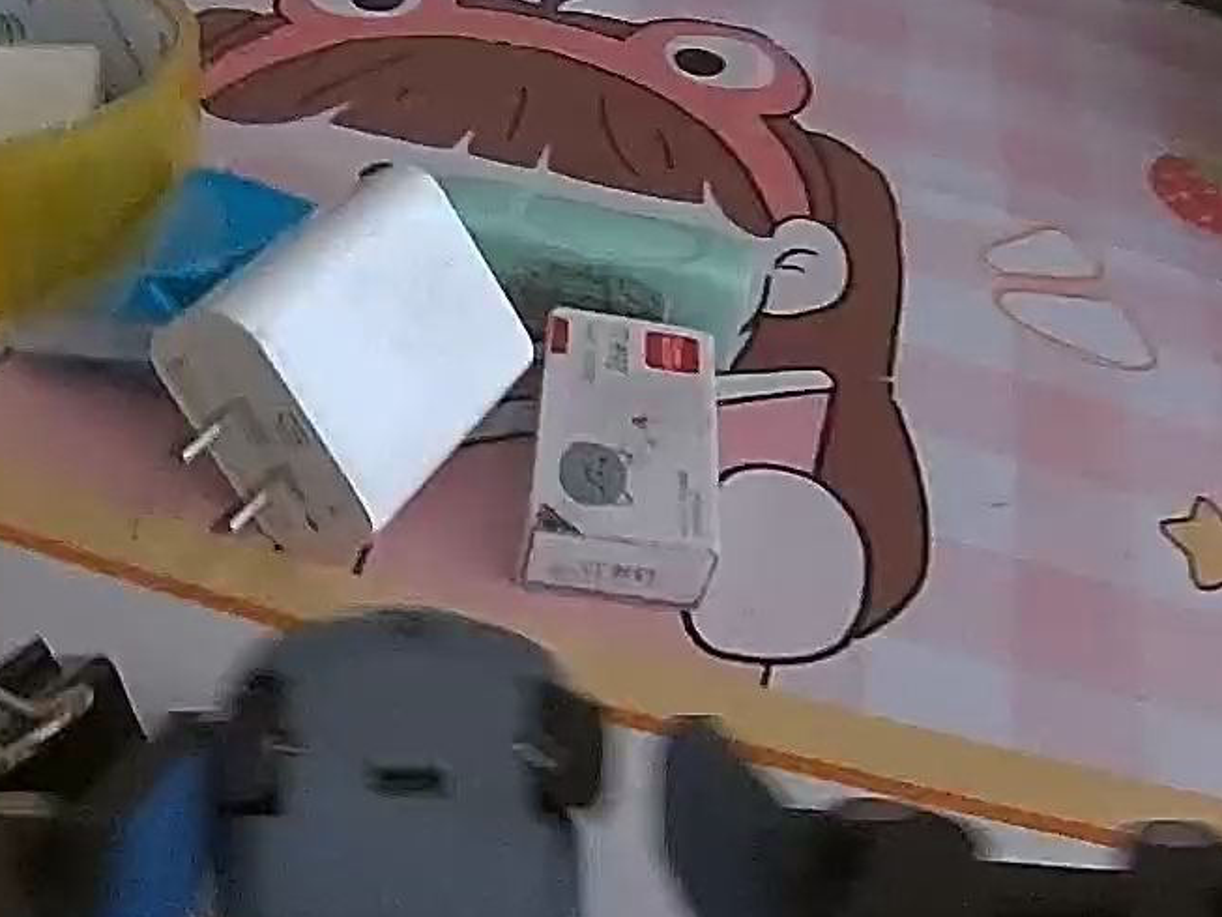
Where in the image do you see a white charger, and how far from the camera (in inches)?
Answer: (335, 360), 8.2 inches
What width must the gripper clear to close on the small white box?
Answer: approximately 1.2 inches
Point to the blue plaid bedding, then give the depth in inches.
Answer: I'd need a view that shows the blue plaid bedding, and this one doesn't.
